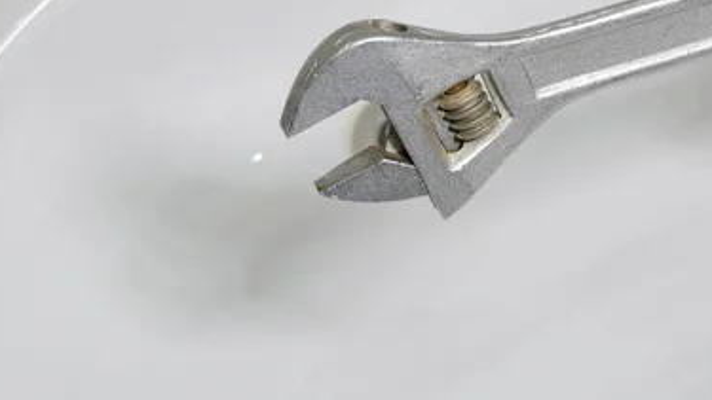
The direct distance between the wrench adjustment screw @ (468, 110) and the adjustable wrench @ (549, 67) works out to 36 millimetres.
